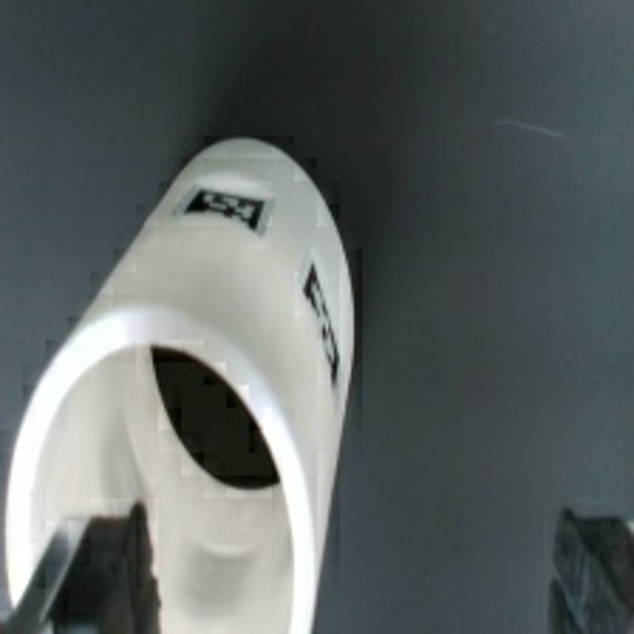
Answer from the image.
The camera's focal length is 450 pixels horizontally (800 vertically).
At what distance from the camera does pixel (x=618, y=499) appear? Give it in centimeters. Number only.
19.6
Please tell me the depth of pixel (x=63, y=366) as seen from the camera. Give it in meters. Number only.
0.090
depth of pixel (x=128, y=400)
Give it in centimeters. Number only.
16.1
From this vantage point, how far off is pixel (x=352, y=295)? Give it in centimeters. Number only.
18.3
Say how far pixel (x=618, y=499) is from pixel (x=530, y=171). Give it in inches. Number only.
3.6
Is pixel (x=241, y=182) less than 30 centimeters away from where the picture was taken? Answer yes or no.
yes
